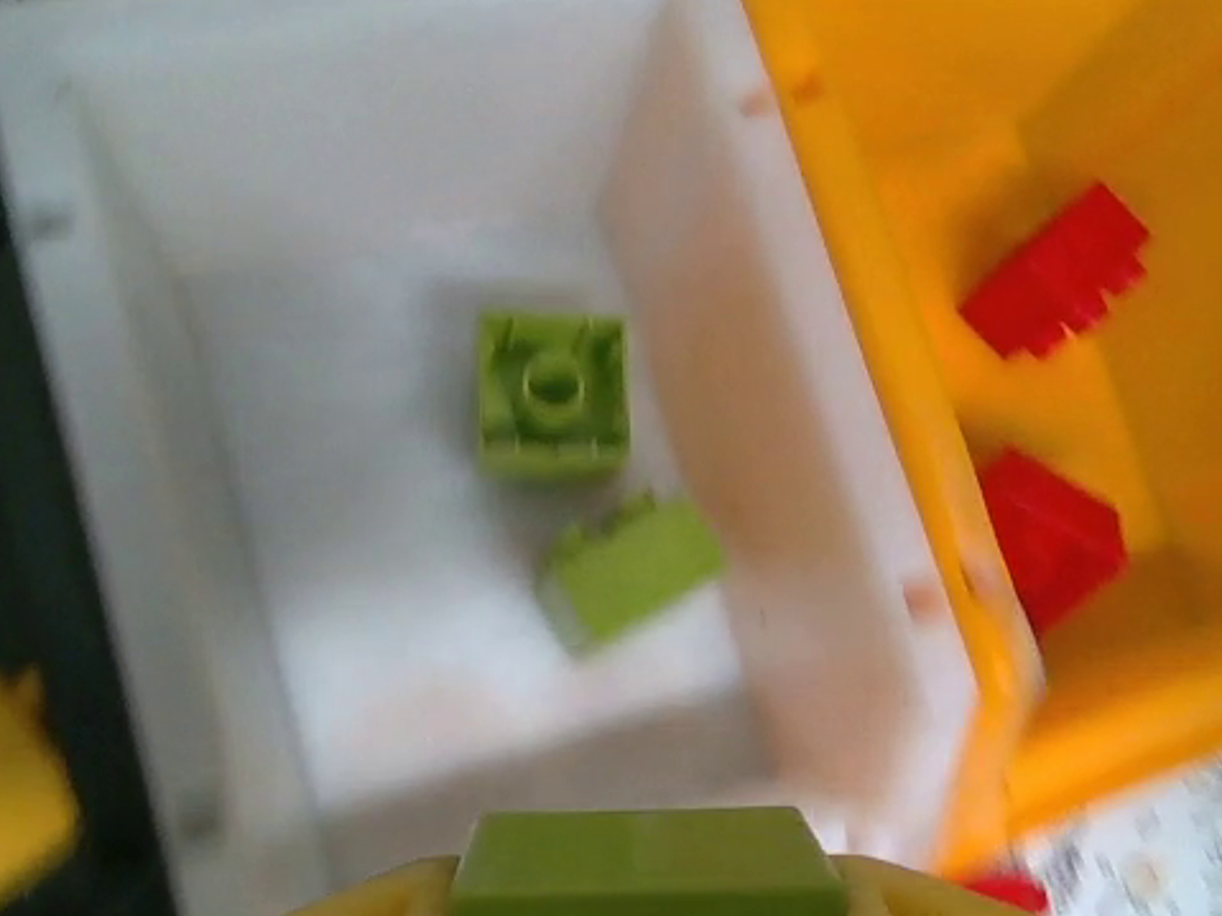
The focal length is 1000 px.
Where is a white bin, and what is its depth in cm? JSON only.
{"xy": [279, 184], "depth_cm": 19.1}
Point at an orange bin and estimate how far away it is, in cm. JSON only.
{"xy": [970, 77], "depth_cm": 23.2}
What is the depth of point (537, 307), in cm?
23.4
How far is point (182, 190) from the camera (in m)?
0.182
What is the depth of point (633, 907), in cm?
7.4
